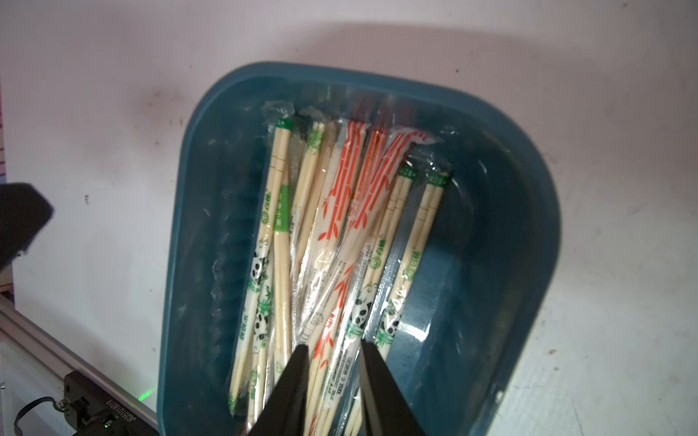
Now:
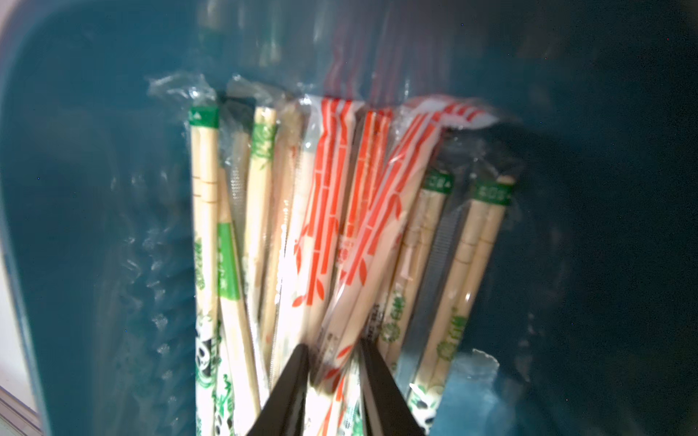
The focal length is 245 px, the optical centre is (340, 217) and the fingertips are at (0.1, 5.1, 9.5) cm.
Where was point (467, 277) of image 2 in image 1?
[422, 229]
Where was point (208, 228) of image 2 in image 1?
[276, 186]
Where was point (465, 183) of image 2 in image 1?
[423, 174]
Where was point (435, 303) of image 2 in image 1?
[404, 244]
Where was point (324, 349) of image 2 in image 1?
[335, 271]
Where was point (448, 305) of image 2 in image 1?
[411, 245]
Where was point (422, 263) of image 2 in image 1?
[397, 220]
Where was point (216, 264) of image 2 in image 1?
[276, 209]
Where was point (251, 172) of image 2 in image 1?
[306, 156]
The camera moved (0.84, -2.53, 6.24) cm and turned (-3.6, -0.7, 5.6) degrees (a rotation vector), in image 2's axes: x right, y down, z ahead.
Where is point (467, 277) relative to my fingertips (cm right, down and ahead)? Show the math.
Same point in image 1: (422, 229)
Lens distortion: small
Without the rotation = (422, 229) rotated by (3.6, 0.7, -5.6) degrees = (425, 205)
Parallax in y = 205 - 277 = -72 px
Pixels from centre = 205 - 217 = -12 px
Depth = (focal length × move down - pixels from centre × move ahead) / parallax = (245 × (-2.53) - (-12) × 6.24) / (-72) = (-619.85 - (-74.88)) / (-72) = -544.97 / (-72) = 7.6 cm
Right of the camera ≈ 4.0 cm
Down from the camera ≈ 1.7 cm
Offset = (right, down, depth) - fingertips = (4.0, 1.7, 7.6) - (0.1, 5.1, 9.5) = (3.9, -3.4, -1.9) cm
Is that point where the fingertips would close? no
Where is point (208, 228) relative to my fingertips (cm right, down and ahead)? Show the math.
Same point in image 1: (276, 186)
Lens distortion: small
Without the rotation = (276, 186) rotated by (3.6, 0.7, -5.6) degrees = (275, 177)
Parallax in x = 275 - 208 = 67 px
Pixels from centre = 275 - 340 = -65 px
Depth = (focal length × move right - pixels from centre × move ahead) / parallax = (245 × 0.84 - (-65) × 6.24) / 67 = (205.8 - (-405.6)) / 67 = 611.4 / 67 = 9.1 cm
Right of the camera = (x - centre x) × depth / focal length = (208 - 340) × 9.1 / 245 = -4.9 cm
Down from the camera = (y - centre y) × depth / focal length = (228 - 217) × 9.1 / 245 = 0.4 cm
Offset = (right, down, depth) - fingertips = (-4.9, 0.4, 9.1) - (0.1, 5.1, 9.5) = (-5.0, -4.7, -0.4) cm
Is that point where the fingertips would close? no
